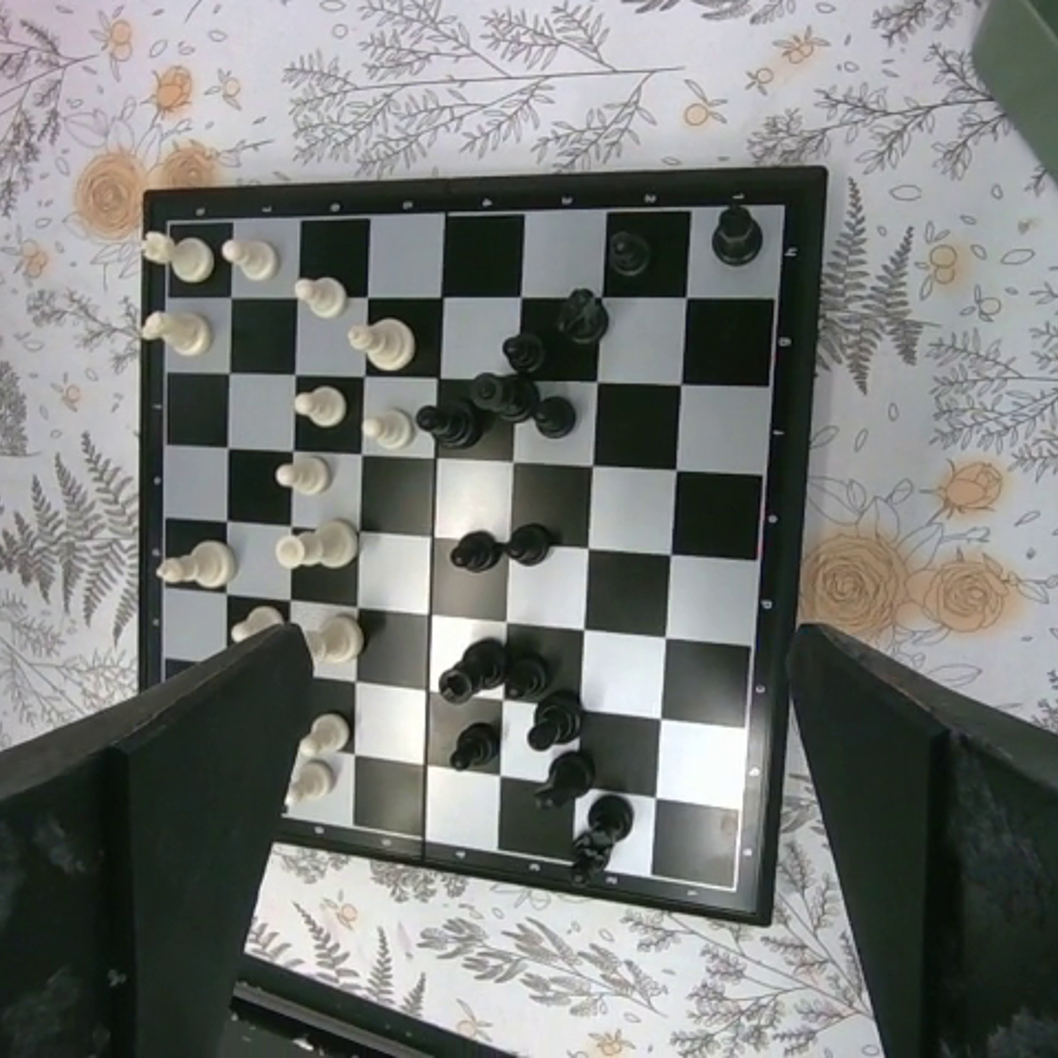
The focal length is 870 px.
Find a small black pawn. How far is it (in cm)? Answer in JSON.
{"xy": [560, 710], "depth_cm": 33.0}
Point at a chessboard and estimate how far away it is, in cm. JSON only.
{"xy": [649, 622], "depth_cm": 32.8}
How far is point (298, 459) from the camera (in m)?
0.360
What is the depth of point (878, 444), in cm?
31.9
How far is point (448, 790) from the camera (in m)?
0.355
